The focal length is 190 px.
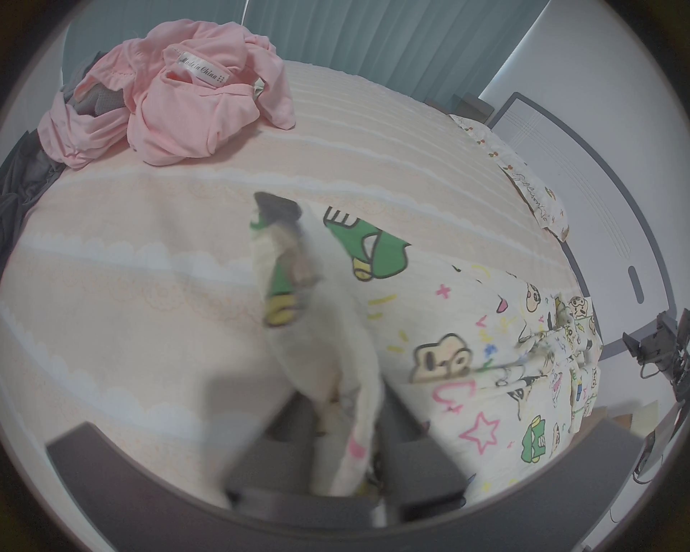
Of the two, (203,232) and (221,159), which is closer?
(203,232)

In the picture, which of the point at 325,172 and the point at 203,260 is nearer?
the point at 203,260

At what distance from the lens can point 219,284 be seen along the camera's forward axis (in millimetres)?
81

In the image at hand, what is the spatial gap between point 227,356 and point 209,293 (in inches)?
1.24

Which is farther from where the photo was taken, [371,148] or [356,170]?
[371,148]

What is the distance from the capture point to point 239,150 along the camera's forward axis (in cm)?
12.7

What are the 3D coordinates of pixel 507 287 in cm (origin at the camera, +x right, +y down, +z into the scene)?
(16.1, 1.1, 14.6)

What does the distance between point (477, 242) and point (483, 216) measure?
79 mm

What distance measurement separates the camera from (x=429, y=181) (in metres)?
0.199

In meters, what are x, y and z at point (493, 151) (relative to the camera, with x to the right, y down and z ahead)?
(0.625, -0.522, 0.552)

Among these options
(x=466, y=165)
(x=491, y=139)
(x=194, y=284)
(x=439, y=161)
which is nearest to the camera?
(x=194, y=284)

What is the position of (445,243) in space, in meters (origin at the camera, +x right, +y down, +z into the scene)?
(0.089, -0.028, 0.150)

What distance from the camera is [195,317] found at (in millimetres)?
70

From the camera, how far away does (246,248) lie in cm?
9.4

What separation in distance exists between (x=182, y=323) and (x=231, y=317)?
24 mm

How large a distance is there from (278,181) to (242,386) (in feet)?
0.421

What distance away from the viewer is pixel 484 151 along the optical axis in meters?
0.571

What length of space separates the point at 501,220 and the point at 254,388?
1.236 ft

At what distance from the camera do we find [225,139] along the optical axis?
10.9 cm

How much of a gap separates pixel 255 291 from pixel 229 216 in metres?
0.053

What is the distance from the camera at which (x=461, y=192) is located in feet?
0.735

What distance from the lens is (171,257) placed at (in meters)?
0.077

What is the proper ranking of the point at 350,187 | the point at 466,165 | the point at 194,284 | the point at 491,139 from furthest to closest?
the point at 491,139
the point at 466,165
the point at 350,187
the point at 194,284
